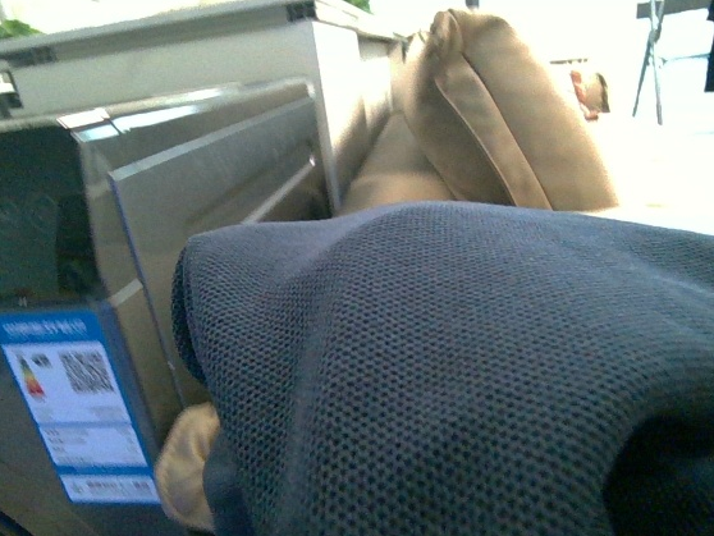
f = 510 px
1. Which is farther out, the tan cushion at (500,115) or the blue-white label at (72,406)? Use a full sentence.
From the camera's viewpoint, the farther of the tan cushion at (500,115) and the blue-white label at (72,406) is the tan cushion.
2. Range to pixel (42,356)? Use a full sentence.
From the lens, pixel (42,356) is about 0.264 meters away.
3. Which sits closer to the camera, the clothes at (475,385) or pixel (451,9), in this frame? Use a full sentence.
Looking at the clothes at (475,385) and pixel (451,9), the camera sits closer to the clothes at (475,385).
4. Pixel (100,268) is how far from the camera? Use a full sentence.
The camera depth at pixel (100,268) is 0.239 meters.
5. How big is the depth gap between pixel (117,354) and pixel (307,319)? Use a full sentence.
Depth-wise, pixel (117,354) exceeds pixel (307,319) by 0.186 meters.
6. Is pixel (4,232) nearer the camera than pixel (230,331) is? Return a boolean.
False
